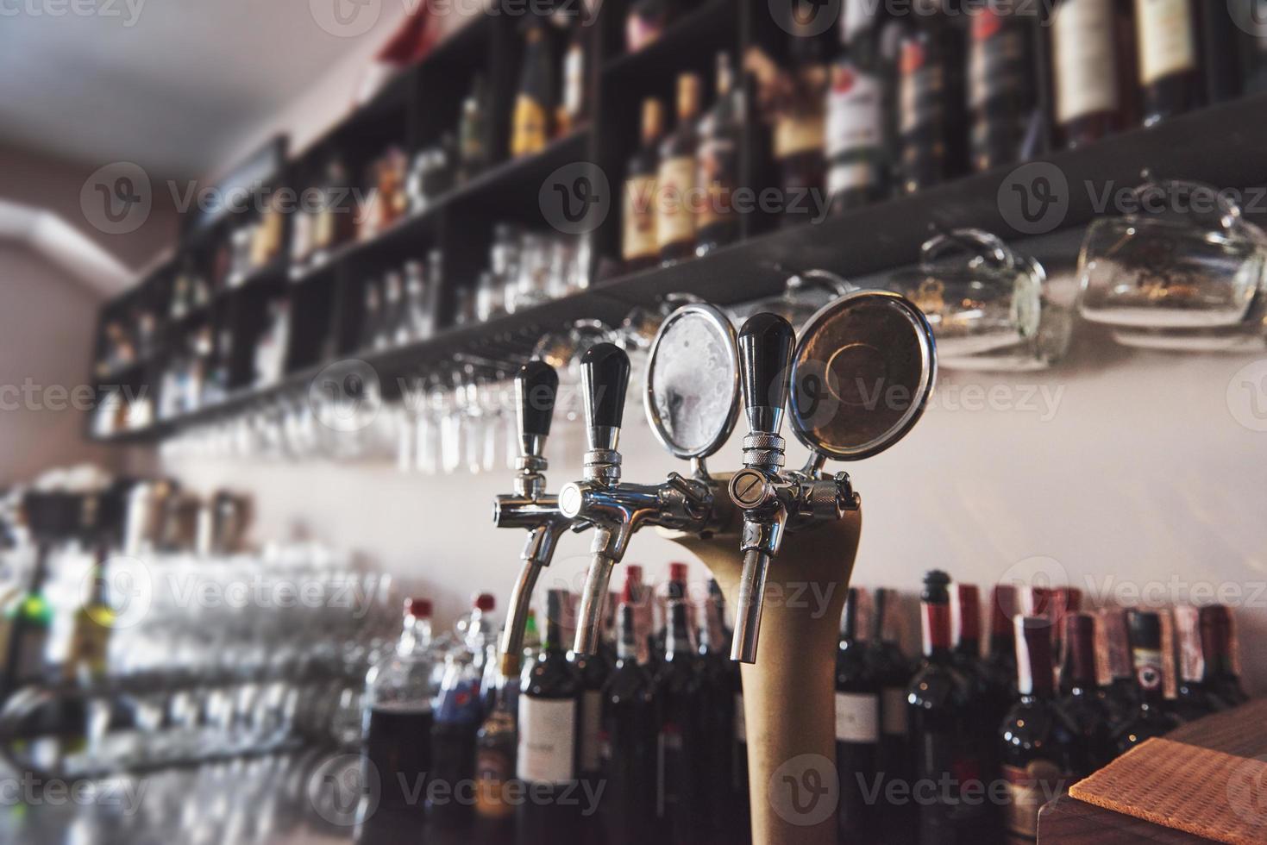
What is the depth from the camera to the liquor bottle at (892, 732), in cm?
108.8
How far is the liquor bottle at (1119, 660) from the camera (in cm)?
91.6
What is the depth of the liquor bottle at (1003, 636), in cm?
104.4
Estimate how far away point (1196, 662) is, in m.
0.899
